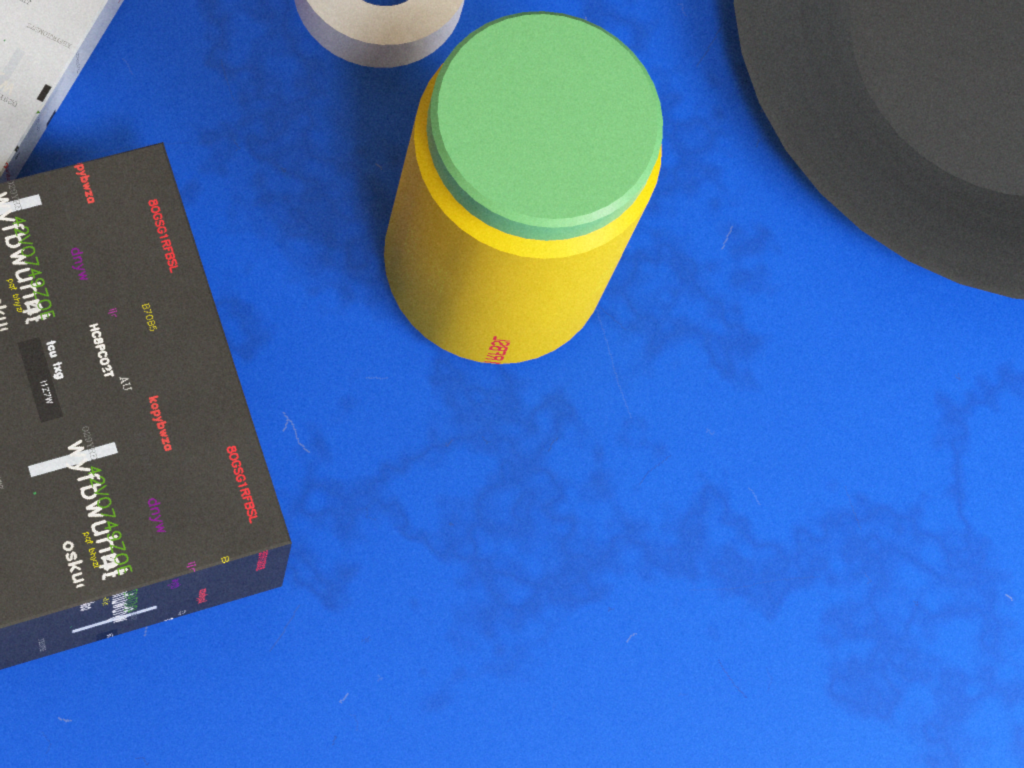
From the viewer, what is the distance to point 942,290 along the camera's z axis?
0.934 metres

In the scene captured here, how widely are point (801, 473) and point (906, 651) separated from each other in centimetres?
7.1

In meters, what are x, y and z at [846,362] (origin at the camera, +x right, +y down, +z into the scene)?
(0.118, -0.008, 0.920)

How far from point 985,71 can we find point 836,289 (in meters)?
0.105

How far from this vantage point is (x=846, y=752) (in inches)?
34.50

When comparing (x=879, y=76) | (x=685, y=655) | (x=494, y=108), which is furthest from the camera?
(x=879, y=76)

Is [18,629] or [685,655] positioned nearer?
[18,629]

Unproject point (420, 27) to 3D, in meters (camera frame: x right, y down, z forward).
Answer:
(-0.032, -0.125, 0.917)

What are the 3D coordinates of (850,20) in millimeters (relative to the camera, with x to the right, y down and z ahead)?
(124, -134, 958)

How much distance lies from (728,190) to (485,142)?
0.561 ft

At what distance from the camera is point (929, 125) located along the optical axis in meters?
0.949

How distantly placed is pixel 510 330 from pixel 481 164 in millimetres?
93

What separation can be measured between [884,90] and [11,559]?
1.196 feet

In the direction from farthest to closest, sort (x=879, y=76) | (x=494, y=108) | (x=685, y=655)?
(x=879, y=76) > (x=685, y=655) > (x=494, y=108)

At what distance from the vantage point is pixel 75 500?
80.6cm

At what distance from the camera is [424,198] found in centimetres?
80.9

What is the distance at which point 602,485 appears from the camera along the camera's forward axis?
89.4 cm

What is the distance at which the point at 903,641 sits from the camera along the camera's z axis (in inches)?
35.08

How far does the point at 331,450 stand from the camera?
88.4 cm

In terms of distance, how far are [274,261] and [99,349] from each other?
98 mm

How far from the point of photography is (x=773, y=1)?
3.087ft
